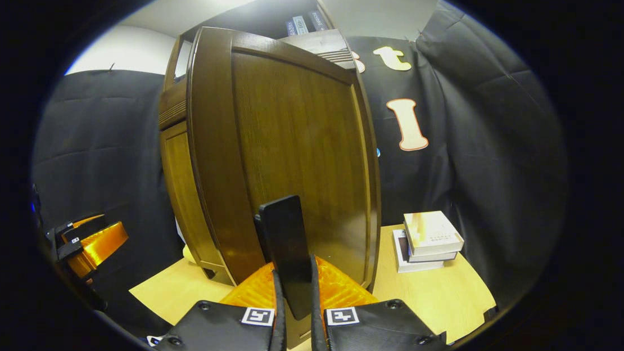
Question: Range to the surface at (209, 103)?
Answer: approximately 4.0 in

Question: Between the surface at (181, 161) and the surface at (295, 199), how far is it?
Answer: approximately 17.3 in

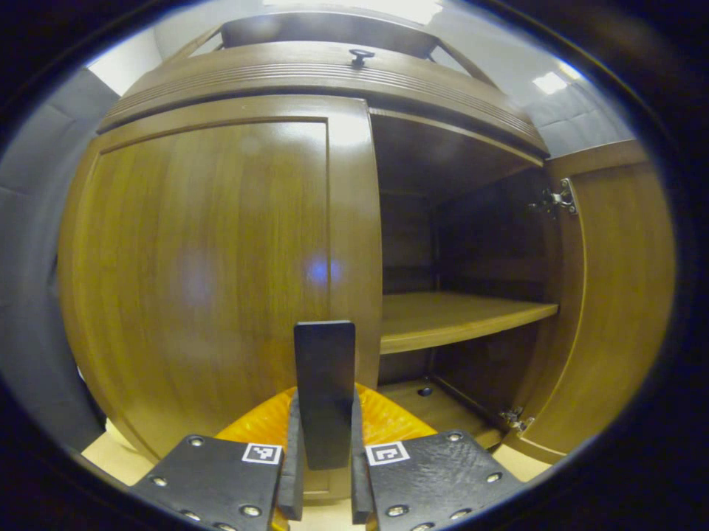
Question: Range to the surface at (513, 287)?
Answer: approximately 12.8 in

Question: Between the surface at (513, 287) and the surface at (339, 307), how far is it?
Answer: approximately 12.9 in

